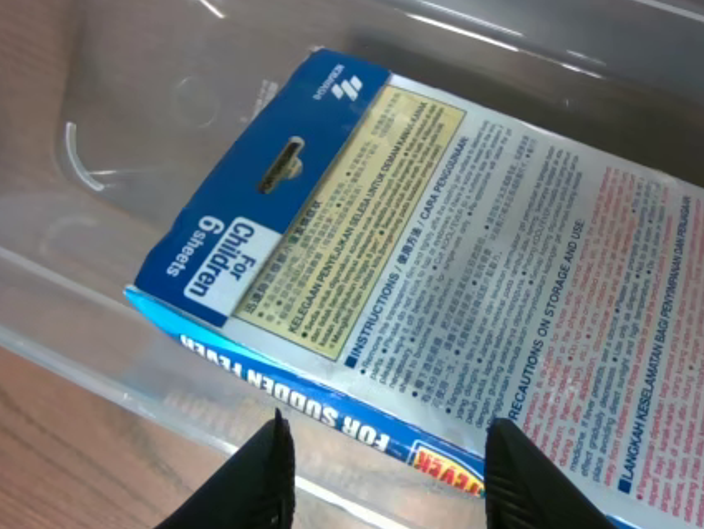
Estimate how far from the lens the surface at x=542, y=10 is.

17.9 cm.

Between the surface at x=55, y=503 and the surface at x=620, y=133, which is nearer the lens?

The surface at x=620, y=133.

Order the surface at x=371, y=518 and the surface at x=656, y=156 by distance to the camera: which is closest?

The surface at x=656, y=156.

the depth at the surface at x=93, y=78?

23.1 cm.

Give me the range from the camera to the surface at x=550, y=173.

15.3 cm.

For the log: distance between the surface at x=550, y=173 and the surface at x=620, y=133?

4.6 cm.

